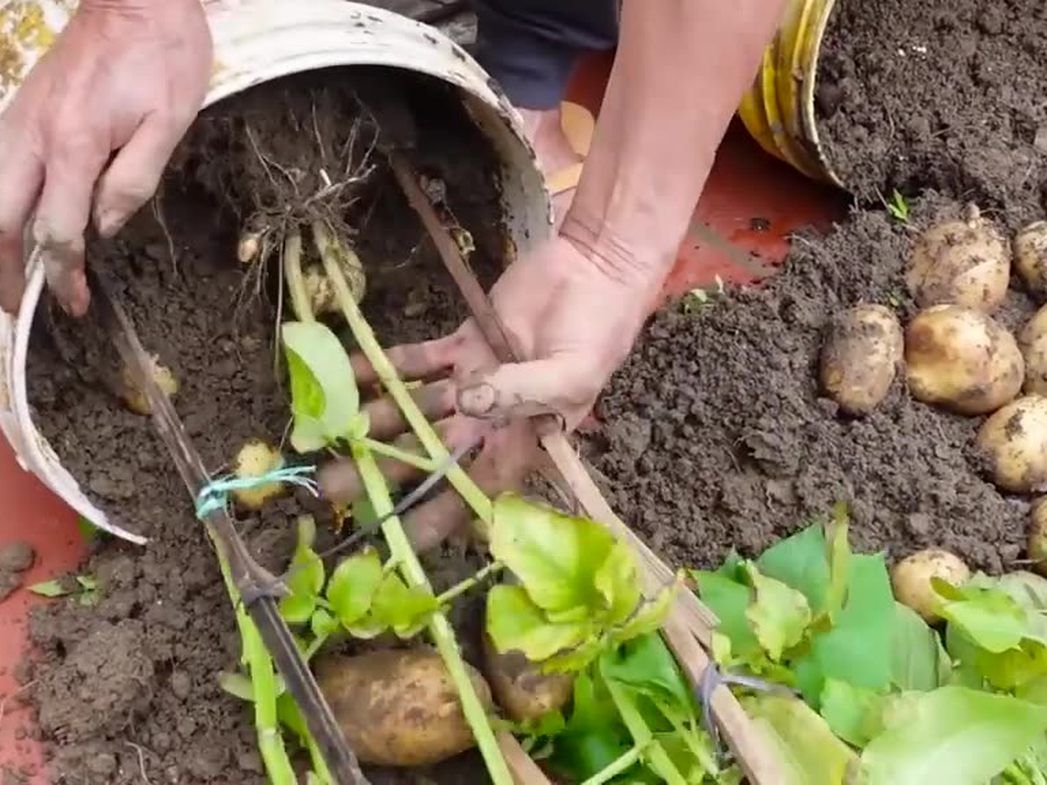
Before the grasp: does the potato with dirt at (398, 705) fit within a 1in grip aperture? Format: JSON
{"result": false}

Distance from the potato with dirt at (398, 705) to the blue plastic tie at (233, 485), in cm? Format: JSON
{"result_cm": 12.2}

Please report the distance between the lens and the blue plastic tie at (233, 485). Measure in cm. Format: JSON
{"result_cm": 89.4}

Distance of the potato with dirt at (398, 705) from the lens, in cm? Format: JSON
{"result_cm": 89.6}

